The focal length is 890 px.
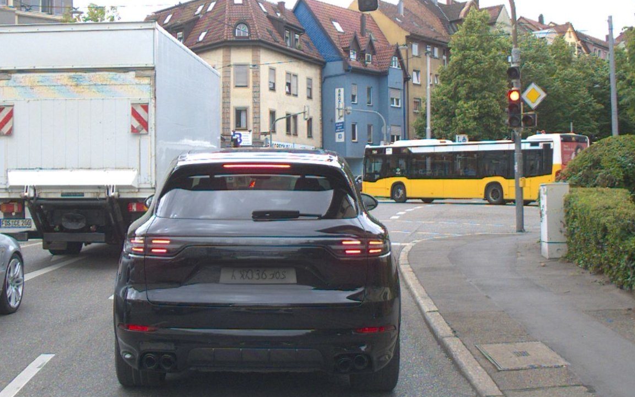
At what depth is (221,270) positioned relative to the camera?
18.1 feet

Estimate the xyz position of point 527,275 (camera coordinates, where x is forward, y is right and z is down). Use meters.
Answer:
(11.60, 2.65, 0.93)

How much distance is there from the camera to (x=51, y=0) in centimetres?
5617

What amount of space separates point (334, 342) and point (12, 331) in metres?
3.96

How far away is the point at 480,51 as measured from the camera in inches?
2566

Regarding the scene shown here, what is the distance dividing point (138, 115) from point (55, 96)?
1.30 m

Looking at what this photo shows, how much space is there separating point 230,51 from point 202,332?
6438 cm

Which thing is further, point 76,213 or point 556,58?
point 556,58

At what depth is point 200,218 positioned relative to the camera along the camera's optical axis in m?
5.50

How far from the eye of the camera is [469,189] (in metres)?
43.1

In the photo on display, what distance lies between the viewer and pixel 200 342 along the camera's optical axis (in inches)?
217

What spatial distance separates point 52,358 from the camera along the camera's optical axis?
7104mm

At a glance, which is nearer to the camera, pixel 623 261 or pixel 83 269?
pixel 623 261

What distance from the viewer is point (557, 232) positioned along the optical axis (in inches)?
522

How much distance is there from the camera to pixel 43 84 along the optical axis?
1302 cm

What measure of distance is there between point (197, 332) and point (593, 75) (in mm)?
75698

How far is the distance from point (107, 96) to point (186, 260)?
7.94 m

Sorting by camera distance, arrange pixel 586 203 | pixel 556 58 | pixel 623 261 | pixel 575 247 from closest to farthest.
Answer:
pixel 623 261, pixel 586 203, pixel 575 247, pixel 556 58

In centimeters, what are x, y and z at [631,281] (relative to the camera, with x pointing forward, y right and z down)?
(968, 328, 83)

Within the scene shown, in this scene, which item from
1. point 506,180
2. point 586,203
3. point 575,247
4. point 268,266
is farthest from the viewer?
point 506,180

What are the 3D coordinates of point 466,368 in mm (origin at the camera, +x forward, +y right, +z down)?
(7033, 1142, 1250)

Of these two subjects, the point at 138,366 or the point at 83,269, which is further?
the point at 83,269

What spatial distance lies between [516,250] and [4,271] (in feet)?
28.8
